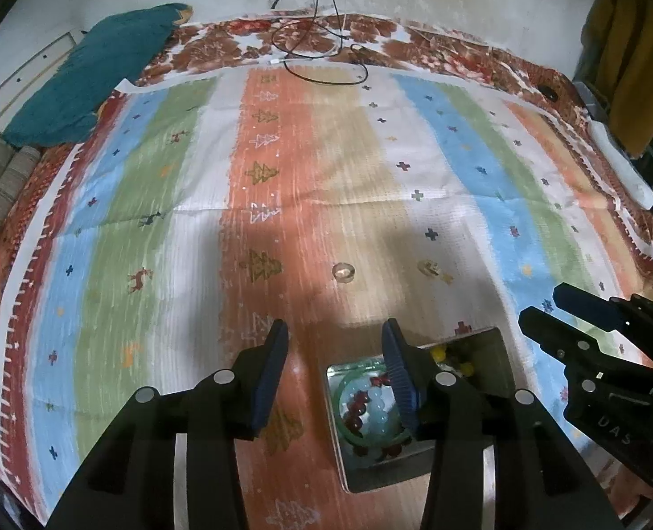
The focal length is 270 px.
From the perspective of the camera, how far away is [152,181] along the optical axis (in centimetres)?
30.5

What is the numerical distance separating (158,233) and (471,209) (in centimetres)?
38.6

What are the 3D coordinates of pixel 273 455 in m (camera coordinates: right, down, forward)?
(-0.043, 0.151, 0.176)

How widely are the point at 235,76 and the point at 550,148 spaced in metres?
0.76

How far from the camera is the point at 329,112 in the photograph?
1.306 ft

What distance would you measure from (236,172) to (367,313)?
0.757ft

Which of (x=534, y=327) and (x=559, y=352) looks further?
(x=534, y=327)

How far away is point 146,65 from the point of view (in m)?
0.47

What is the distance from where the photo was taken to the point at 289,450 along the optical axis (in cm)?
18.1

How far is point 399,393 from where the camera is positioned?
0.09 meters

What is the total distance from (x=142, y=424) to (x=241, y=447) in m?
0.16

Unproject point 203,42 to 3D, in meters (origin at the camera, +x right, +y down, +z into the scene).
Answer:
(-0.351, -0.616, 0.518)

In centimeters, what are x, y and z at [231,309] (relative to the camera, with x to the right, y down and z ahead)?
(-8.5, 4.0, 23.4)

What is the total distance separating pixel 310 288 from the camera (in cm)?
25.6

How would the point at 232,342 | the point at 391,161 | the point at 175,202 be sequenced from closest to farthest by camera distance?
the point at 232,342
the point at 175,202
the point at 391,161

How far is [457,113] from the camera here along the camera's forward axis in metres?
0.46

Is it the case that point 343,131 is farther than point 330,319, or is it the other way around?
point 343,131

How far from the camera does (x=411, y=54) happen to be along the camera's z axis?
22.76 inches

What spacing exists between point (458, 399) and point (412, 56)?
831 millimetres

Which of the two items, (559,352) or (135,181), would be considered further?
(135,181)

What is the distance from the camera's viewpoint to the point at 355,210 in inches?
12.13

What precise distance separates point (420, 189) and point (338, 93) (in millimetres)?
259

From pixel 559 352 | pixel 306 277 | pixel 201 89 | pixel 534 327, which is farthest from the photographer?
pixel 201 89
